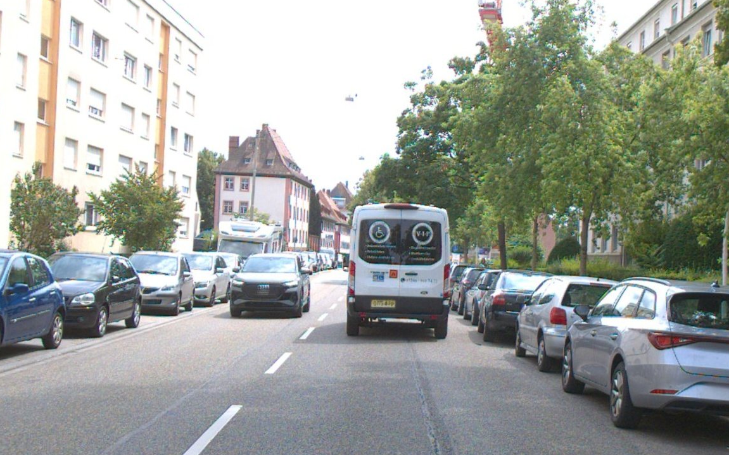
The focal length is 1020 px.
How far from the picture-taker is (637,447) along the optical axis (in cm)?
871

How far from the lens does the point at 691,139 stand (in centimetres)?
2244

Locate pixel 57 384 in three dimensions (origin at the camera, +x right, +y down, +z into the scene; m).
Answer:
(-3.69, 1.81, 12.49)

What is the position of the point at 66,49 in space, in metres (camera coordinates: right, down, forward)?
(-13.97, -7.94, 48.94)

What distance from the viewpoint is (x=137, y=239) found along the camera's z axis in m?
50.3

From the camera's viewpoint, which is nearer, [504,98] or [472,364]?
[472,364]

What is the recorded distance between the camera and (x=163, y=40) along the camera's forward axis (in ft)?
217

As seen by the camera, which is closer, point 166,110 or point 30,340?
point 30,340

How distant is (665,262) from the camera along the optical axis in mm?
32516

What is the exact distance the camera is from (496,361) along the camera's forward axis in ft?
53.4

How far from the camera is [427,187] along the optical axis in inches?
2311

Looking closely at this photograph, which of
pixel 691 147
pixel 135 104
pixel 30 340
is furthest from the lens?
pixel 135 104

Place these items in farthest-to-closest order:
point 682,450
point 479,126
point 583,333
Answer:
1. point 479,126
2. point 583,333
3. point 682,450

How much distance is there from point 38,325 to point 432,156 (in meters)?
46.4

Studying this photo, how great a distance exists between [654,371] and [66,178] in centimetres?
4369

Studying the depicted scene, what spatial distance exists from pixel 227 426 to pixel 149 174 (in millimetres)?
55235

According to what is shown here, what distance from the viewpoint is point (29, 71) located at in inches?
1767

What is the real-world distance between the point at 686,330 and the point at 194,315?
20.4m

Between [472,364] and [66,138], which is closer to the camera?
[472,364]

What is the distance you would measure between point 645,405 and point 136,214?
141 ft

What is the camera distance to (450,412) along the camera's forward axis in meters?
10.2

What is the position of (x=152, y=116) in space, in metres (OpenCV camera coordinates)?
(-12.90, -6.48, 63.45)

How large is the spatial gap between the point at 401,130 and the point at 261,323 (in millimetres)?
37793
